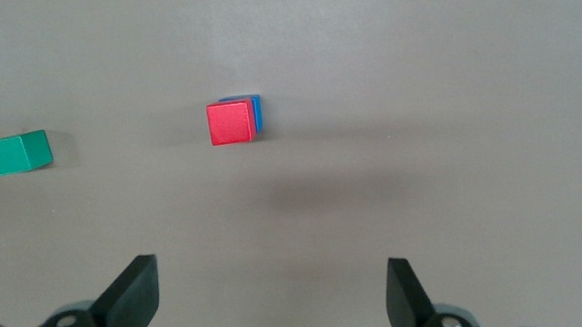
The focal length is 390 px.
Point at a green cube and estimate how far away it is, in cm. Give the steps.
Position in the image: (18, 153)
Endpoints: (16, 135), (24, 171)
Size in the image = √((24 - 16)² + (171 - 135)²) = 37 px
Actual size ≈ 5.1 cm
Distance = focal length · actual size / size in the image = 390 · 5.1 / 37 = 53.8 cm
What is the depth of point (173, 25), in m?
0.543
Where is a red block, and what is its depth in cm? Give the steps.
Position in the image: (231, 118)
Endpoints: (209, 125), (254, 119)
Size in the image = √((254 - 209)² + (125 - 119)²) = 45 px
Actual size ≈ 5.4 cm
Distance = focal length · actual size / size in the image = 390 · 5.4 / 45 = 46.8 cm
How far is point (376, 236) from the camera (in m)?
0.586
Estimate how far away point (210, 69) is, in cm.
55.2
